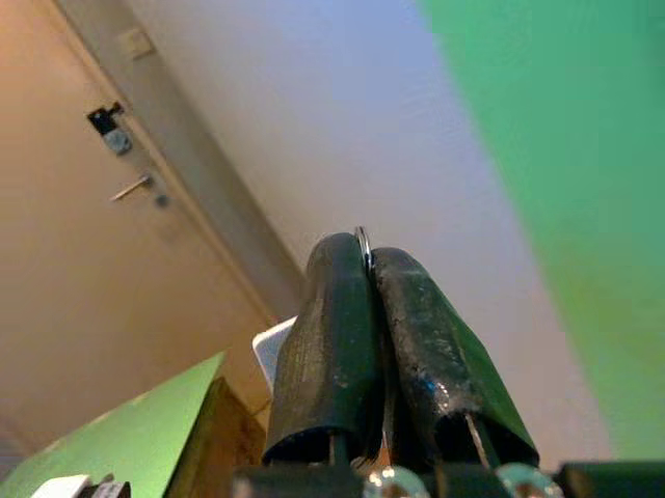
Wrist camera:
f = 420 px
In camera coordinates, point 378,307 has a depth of 70 millimeters.
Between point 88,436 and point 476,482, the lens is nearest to point 476,482.
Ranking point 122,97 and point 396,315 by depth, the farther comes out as point 122,97.
